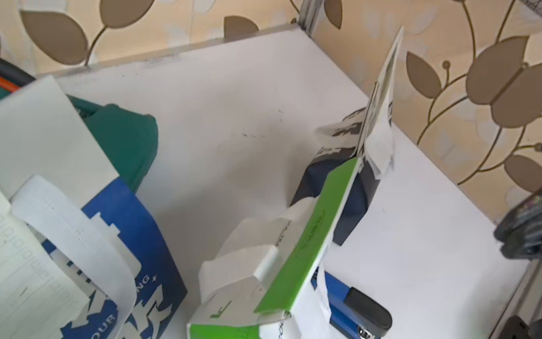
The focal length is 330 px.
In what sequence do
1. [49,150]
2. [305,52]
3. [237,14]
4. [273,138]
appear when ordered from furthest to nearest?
1. [305,52]
2. [237,14]
3. [273,138]
4. [49,150]

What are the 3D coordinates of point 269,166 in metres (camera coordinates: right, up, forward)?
(0.000, 0.002, 0.565)

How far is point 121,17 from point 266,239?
0.516 metres

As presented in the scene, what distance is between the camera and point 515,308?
1.645ft

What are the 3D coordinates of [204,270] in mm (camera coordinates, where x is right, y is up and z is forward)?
(-49, -73, 256)

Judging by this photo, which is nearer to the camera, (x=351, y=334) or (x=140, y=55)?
(x=351, y=334)

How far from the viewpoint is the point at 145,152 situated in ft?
1.536

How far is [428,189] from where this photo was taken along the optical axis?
623mm

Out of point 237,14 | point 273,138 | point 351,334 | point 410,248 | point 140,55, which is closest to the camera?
point 351,334

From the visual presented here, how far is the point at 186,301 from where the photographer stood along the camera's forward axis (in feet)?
1.335

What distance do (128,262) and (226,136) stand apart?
327 millimetres

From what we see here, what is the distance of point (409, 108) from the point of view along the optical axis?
0.758 metres

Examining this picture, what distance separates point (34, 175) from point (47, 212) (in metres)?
0.021

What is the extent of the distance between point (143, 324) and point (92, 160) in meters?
0.155

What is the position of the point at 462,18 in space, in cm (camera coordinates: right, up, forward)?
(36.6, 26.7, 61.7)

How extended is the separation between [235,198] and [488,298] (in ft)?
1.461

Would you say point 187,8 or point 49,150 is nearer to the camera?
point 49,150

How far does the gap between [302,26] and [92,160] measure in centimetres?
75.4

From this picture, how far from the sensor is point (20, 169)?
210mm

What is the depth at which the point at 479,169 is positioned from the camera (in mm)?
672

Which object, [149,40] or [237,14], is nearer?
[149,40]

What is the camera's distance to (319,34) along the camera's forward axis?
0.898 metres

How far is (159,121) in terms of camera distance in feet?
1.864
